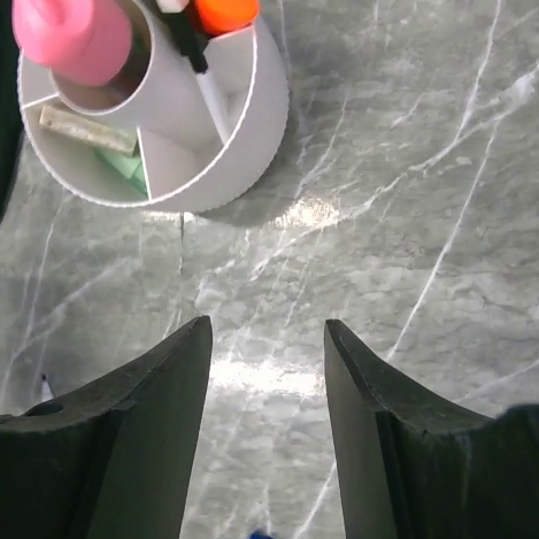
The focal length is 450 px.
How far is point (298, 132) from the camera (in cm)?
31.7
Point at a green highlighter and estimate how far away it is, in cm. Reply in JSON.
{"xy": [125, 166], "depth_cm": 29.6}
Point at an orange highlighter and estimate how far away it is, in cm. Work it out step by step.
Position in the image: (220, 20)
Endpoints: (200, 18), (254, 18)
Size in the image = 254 - 200 = 54 px
True size ≈ 2.6 cm
Distance = focal length * true size / size in the image = 450 * 2.6 / 54 = 21.7 cm
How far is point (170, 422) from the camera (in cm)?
10.0
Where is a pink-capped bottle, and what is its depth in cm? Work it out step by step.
Position in the image: (86, 40)
Endpoints: (21, 48), (146, 48)
Size in the image = 146 - 21 = 125 px
True size ≈ 5.4 cm
Distance = focal length * true size / size in the image = 450 * 5.4 / 125 = 19.4 cm
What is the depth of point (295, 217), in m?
0.321
